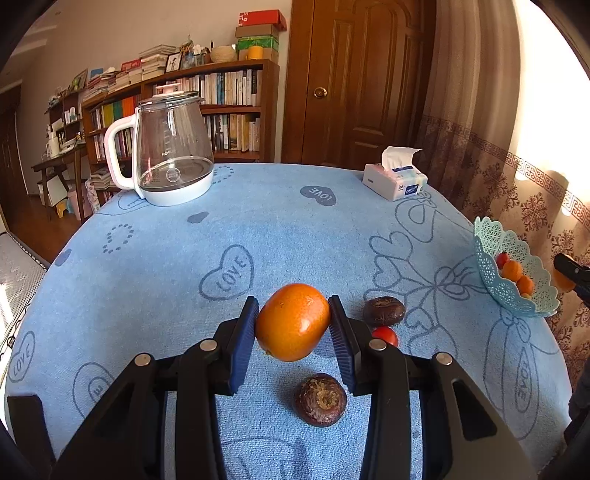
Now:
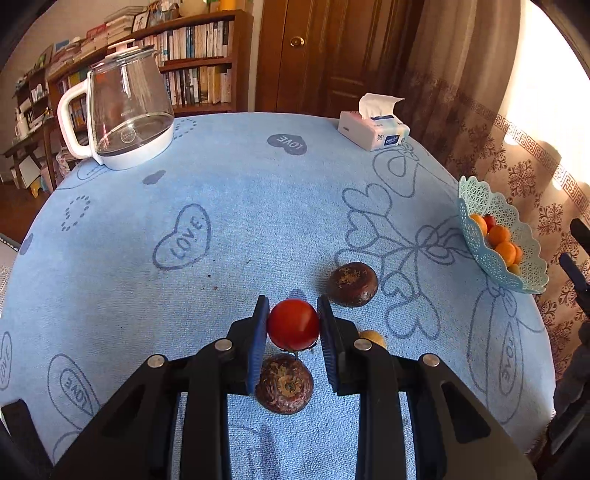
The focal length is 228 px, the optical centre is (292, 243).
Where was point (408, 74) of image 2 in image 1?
[424, 121]
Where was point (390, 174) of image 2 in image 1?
[411, 222]
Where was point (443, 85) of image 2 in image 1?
[457, 129]
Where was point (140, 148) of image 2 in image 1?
[182, 189]
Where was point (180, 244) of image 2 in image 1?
[225, 279]
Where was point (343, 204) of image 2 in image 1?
[370, 250]
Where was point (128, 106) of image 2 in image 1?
[171, 147]
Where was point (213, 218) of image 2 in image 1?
[255, 259]
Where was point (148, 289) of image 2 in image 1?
[194, 315]
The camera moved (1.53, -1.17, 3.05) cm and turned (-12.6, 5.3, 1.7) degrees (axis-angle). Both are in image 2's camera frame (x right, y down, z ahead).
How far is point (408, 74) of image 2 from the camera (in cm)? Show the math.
Match in image 1: (424, 121)
Lens distortion: too large to triangulate
Estimated depth: about 76.2 cm
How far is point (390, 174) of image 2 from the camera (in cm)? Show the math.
Match in image 1: (411, 222)
Lens distortion: too large to triangulate
Estimated depth: about 32.6 cm
